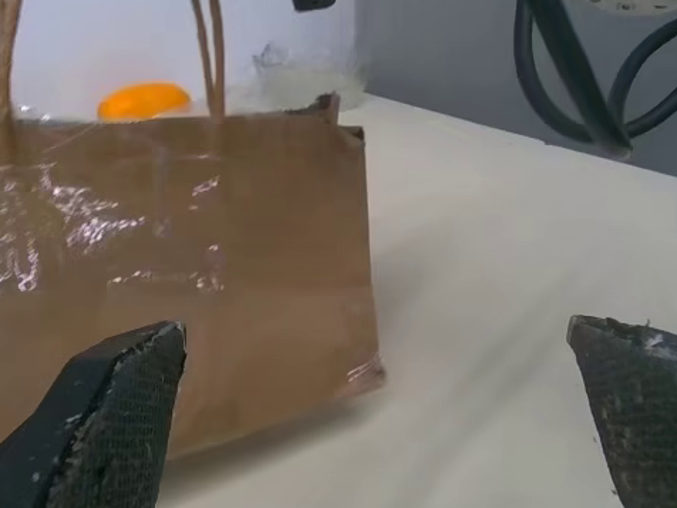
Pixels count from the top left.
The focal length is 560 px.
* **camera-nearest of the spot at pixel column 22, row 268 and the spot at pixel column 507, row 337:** spot at pixel column 22, row 268
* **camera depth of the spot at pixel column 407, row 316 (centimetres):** 35.3
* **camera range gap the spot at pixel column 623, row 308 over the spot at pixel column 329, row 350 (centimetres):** 11.1
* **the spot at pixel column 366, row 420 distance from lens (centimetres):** 27.8
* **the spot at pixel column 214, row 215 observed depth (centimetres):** 22.8
